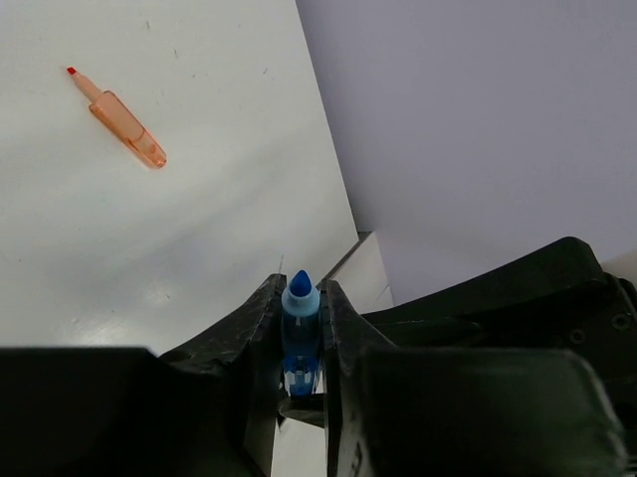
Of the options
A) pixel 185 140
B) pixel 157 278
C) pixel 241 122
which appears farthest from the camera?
pixel 241 122

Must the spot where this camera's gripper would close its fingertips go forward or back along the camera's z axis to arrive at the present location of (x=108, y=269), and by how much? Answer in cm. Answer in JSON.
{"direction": "forward", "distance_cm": 21.6}

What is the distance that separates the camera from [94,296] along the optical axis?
13.91 inches

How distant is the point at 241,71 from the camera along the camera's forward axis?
0.509m

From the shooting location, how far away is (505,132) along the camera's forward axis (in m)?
0.584

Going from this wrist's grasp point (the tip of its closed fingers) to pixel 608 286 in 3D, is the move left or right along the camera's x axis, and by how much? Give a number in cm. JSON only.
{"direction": "right", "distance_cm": 11.0}

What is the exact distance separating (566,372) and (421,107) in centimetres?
65.4

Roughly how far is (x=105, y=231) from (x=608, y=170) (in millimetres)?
635

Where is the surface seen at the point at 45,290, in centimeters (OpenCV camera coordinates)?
(-22.7, 4.0, 32.1)

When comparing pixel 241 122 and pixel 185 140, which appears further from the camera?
pixel 241 122

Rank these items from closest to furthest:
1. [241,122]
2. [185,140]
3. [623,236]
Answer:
[185,140] < [241,122] < [623,236]

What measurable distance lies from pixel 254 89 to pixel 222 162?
122 millimetres

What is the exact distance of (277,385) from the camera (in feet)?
0.383

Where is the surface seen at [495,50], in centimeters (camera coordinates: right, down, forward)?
(24.7, -26.9, 54.1)

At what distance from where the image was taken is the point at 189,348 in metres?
0.081

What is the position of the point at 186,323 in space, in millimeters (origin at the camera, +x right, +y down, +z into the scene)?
(-147, 91, 435)

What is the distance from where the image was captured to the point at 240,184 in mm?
507

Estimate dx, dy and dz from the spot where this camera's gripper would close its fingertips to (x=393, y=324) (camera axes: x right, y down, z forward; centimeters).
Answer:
(3.7, 1.7, 1.1)

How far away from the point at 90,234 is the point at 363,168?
499mm

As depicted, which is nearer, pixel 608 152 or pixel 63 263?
pixel 63 263

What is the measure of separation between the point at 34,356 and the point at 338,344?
0.189 feet

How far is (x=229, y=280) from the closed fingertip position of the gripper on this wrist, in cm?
35.7

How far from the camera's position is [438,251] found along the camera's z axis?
740mm

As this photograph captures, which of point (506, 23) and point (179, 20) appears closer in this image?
point (179, 20)

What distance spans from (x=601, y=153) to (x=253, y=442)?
2.069ft

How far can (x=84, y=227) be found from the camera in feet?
1.140

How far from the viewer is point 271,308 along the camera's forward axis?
109mm
